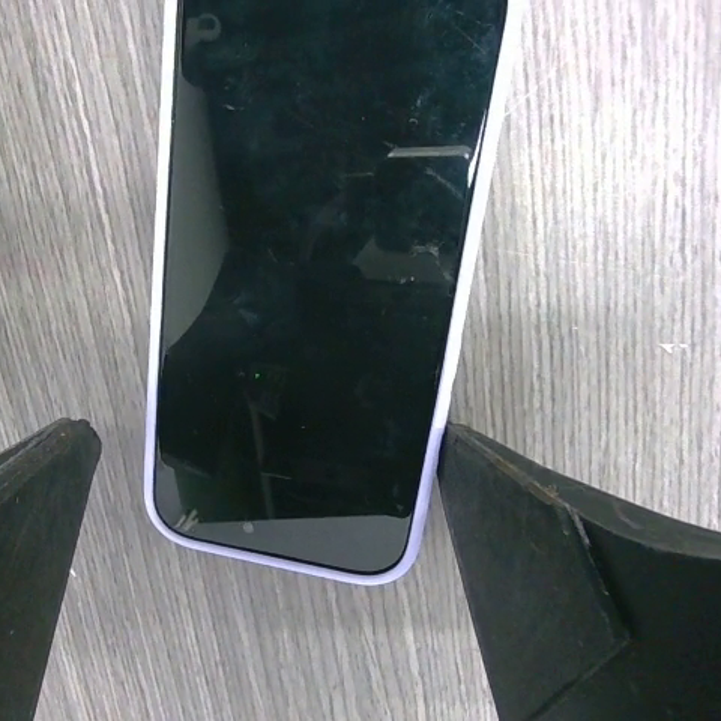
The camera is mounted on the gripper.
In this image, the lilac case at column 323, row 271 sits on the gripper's right.
